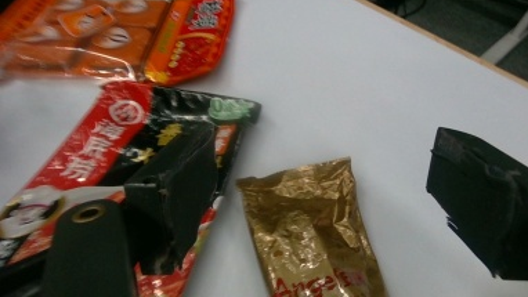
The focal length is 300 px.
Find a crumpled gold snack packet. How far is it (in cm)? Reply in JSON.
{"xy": [311, 241], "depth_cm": 20.4}
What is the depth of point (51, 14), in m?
0.35
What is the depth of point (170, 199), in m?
0.07
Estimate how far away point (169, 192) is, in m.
0.06
